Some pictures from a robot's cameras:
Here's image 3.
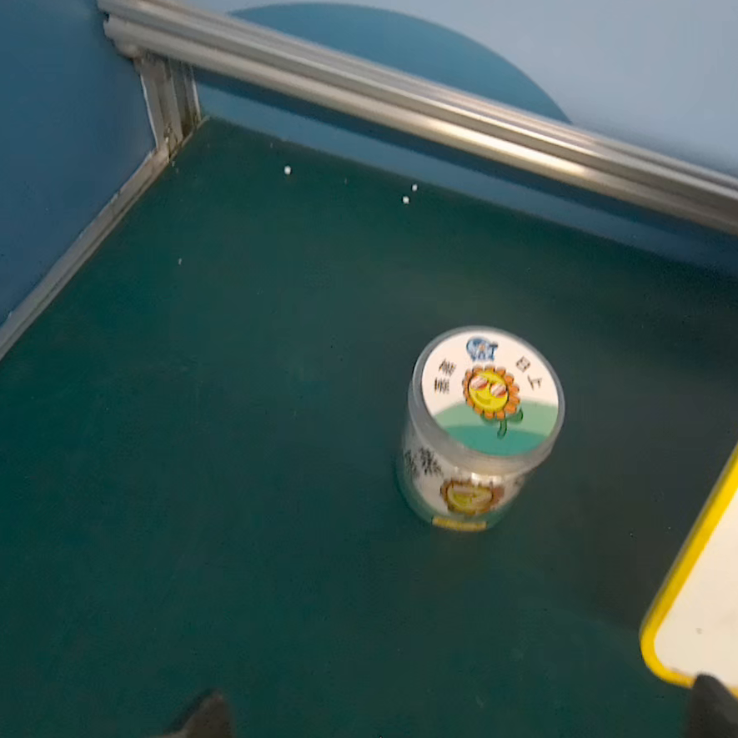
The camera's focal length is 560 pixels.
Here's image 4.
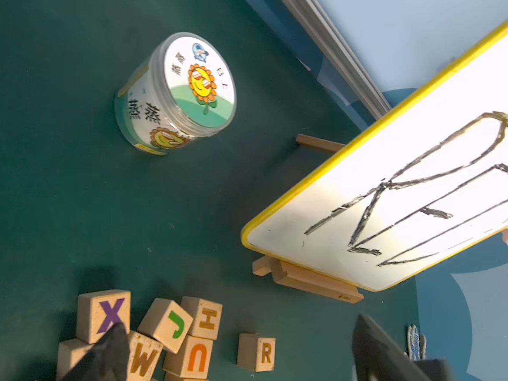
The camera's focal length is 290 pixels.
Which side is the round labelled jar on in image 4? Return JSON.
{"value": "left"}
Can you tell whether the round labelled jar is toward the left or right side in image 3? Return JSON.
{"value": "right"}
